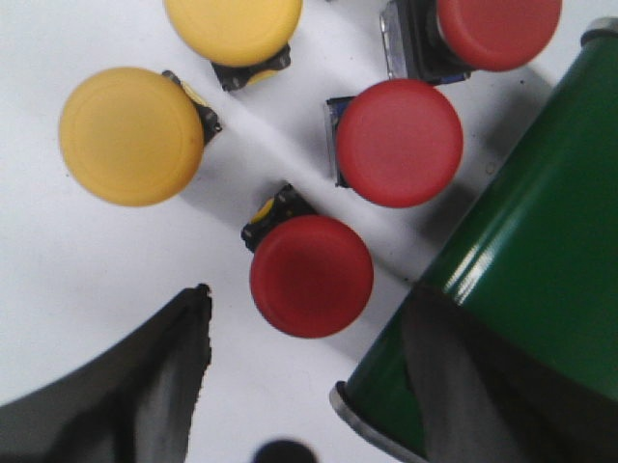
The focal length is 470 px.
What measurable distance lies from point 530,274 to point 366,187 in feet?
0.215

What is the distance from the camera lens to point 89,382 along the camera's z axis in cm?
7.5

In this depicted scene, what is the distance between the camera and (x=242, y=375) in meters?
0.227

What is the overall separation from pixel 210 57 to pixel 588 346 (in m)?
0.158

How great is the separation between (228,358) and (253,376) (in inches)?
0.60

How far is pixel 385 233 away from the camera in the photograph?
0.734 ft

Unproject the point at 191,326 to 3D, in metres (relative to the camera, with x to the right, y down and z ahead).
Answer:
(-0.026, 0.026, 0.106)

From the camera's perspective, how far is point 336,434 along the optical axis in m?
0.238

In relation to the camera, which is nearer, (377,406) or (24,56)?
(377,406)

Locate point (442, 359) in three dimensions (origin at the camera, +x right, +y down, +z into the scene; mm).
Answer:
(28, 31, 100)

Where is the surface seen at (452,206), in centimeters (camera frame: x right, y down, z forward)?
(6.8, -0.2, 22.5)

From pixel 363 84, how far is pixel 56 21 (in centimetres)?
13.0

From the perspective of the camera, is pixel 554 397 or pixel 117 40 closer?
pixel 554 397

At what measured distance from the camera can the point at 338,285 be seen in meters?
0.145

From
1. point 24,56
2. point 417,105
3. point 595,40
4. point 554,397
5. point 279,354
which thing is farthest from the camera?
point 279,354

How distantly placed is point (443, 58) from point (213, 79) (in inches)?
3.77

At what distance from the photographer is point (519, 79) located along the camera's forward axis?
219mm

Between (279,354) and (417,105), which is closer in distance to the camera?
(417,105)

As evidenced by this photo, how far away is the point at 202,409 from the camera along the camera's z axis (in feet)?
0.743

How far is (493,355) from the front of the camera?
8.6cm

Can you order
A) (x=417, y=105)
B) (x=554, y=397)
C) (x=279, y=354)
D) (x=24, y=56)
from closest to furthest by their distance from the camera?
1. (x=554, y=397)
2. (x=417, y=105)
3. (x=24, y=56)
4. (x=279, y=354)

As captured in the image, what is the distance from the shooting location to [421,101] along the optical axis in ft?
0.458
